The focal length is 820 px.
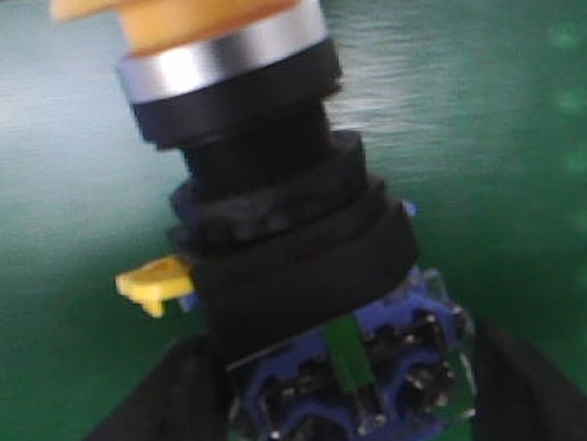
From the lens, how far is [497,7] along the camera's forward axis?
186 mm

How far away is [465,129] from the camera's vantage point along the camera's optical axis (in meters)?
0.193

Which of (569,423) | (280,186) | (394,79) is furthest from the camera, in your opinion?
(394,79)

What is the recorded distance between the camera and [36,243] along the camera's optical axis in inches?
7.79

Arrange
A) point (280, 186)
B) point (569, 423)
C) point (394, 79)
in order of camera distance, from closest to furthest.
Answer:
point (569, 423), point (280, 186), point (394, 79)

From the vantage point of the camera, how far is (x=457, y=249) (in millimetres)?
199

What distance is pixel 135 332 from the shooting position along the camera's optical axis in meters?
0.203

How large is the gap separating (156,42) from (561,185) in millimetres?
121

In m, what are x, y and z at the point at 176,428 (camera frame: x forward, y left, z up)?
(0.096, 0.013, -0.024)

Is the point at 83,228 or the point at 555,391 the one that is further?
the point at 83,228

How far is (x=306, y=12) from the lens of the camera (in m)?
0.108

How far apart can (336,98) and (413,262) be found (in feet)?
0.261

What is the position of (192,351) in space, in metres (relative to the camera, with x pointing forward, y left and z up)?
(0.115, 0.014, -0.018)

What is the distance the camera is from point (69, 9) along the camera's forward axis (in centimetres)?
10.9

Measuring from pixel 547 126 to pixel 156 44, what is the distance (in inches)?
4.53

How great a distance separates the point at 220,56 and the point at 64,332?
11.9 centimetres

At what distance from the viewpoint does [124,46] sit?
0.188 m

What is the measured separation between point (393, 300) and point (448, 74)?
0.084 metres

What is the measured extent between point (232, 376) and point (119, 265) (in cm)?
8.3

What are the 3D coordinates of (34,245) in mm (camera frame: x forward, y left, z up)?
(198, 61, -6)

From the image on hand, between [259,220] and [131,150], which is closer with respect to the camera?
[259,220]

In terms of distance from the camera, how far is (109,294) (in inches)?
7.91

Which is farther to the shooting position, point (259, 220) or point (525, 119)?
point (525, 119)
